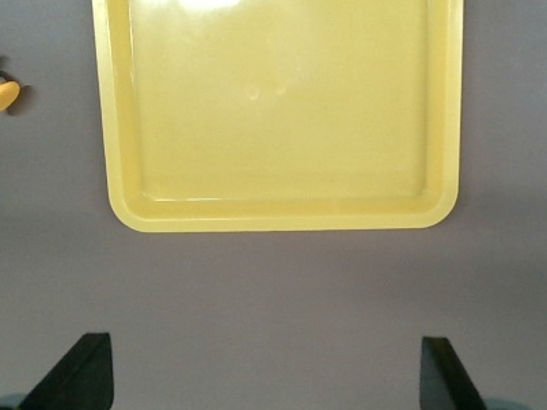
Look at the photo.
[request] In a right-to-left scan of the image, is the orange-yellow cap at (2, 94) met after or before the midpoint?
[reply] After.
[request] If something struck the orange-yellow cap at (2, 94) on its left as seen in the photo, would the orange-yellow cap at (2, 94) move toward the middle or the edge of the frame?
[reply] The middle.
